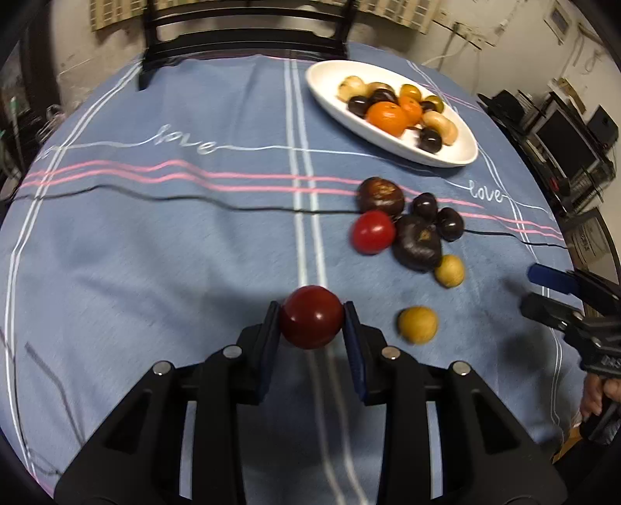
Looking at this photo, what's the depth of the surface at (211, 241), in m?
About 0.156 meters.

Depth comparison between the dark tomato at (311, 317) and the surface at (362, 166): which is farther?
Probably the surface at (362, 166).

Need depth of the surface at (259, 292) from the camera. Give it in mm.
149 millimeters.

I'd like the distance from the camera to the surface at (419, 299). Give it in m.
About 0.169 meters.

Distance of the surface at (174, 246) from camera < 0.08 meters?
nope

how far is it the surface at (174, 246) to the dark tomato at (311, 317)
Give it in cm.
Somewhere around 10.8 centimeters.

